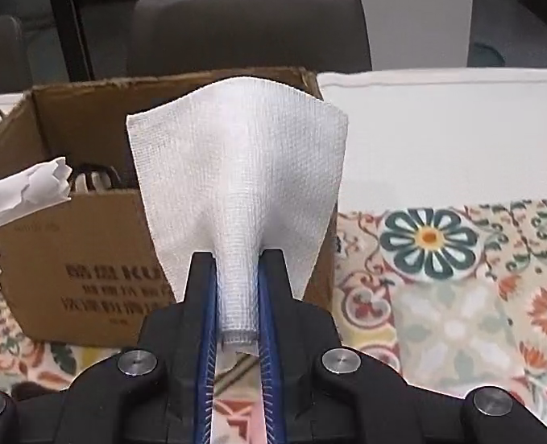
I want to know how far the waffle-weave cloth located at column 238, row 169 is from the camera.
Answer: I'd estimate 12.8 cm.
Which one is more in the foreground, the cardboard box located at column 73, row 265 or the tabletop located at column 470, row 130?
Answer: Pretty sure it's the cardboard box.
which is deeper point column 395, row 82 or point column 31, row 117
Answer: Point column 395, row 82.
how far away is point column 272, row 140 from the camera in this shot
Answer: Roughly 13.5 cm from the viewpoint.
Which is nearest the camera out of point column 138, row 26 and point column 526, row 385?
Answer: Point column 526, row 385 is nearer.
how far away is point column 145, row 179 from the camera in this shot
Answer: About 14.4 cm from the camera.
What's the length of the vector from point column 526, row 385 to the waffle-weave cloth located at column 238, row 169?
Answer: 30.0 cm or so.
